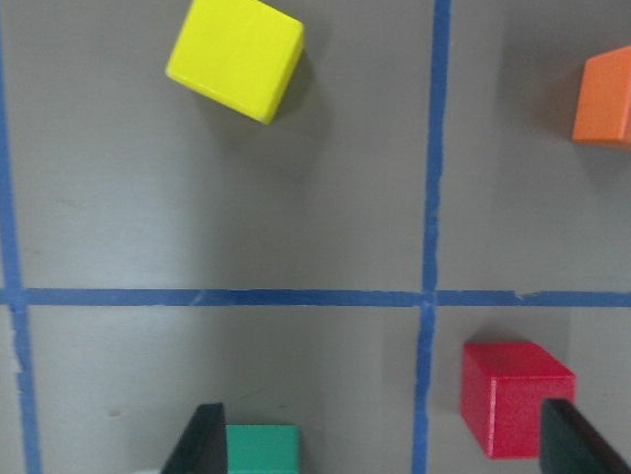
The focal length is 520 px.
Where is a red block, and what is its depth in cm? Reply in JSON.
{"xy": [507, 376], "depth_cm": 27.7}
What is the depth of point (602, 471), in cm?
11.0
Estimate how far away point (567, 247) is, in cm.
31.6
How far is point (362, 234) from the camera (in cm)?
30.5
